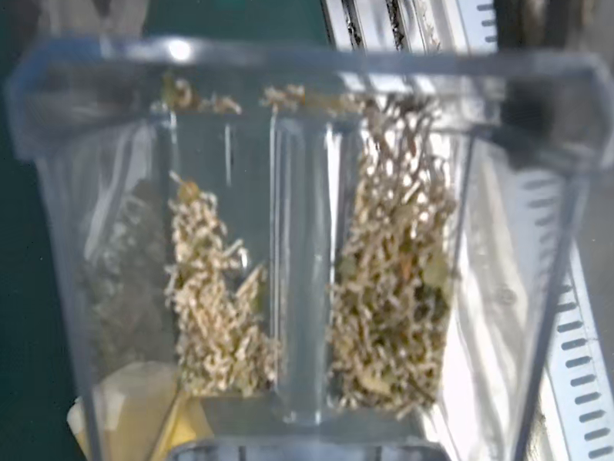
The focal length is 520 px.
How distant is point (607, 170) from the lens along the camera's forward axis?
356 millimetres

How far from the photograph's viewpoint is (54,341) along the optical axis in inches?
11.79

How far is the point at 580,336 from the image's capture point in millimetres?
330

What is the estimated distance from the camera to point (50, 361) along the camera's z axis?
0.297m

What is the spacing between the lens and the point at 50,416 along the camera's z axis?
0.952 feet

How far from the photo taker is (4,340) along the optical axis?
11.69 inches

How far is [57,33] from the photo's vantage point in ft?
0.214

